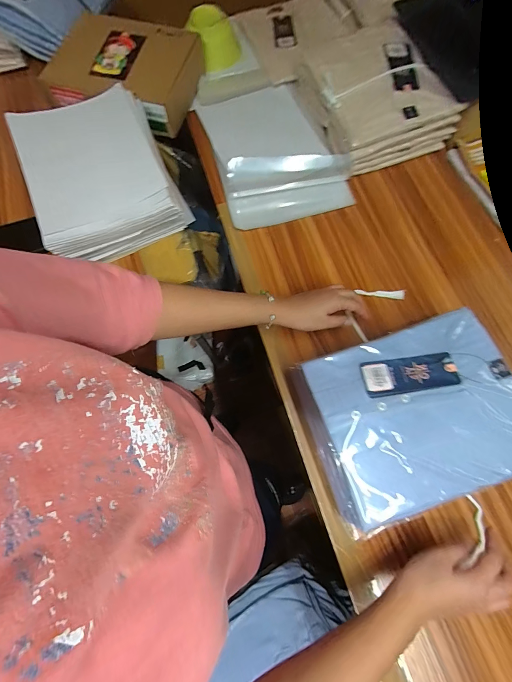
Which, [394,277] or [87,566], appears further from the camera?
[394,277]

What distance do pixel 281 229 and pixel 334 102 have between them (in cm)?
24.5

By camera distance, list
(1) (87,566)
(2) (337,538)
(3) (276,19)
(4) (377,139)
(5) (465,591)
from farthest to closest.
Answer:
(3) (276,19)
(4) (377,139)
(2) (337,538)
(5) (465,591)
(1) (87,566)

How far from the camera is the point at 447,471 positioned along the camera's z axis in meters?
0.366

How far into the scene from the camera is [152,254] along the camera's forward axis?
57.5cm

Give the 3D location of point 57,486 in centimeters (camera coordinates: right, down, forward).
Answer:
(-10.9, 8.0, 16.8)

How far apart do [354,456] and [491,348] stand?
24.1 centimetres

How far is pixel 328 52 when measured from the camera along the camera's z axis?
22.82 inches

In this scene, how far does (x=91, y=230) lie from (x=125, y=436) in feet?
1.313

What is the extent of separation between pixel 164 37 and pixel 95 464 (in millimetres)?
838

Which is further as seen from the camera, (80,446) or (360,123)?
(360,123)

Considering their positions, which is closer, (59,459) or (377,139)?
(59,459)

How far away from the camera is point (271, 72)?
68.2 cm

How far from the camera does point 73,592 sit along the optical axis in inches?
5.84

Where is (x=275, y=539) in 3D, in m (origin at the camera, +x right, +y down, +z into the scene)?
(0.076, 0.788, 1.214)

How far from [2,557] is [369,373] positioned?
374 millimetres

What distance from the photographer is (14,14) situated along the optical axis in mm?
644

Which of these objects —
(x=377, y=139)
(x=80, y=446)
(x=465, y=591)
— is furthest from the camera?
(x=377, y=139)

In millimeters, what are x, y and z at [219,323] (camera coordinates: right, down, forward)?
(-47, -23, 398)

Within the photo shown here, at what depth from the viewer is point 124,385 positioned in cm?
21.9

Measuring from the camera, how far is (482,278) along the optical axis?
61.8 cm

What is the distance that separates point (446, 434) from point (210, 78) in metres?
0.847

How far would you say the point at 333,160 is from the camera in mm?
561
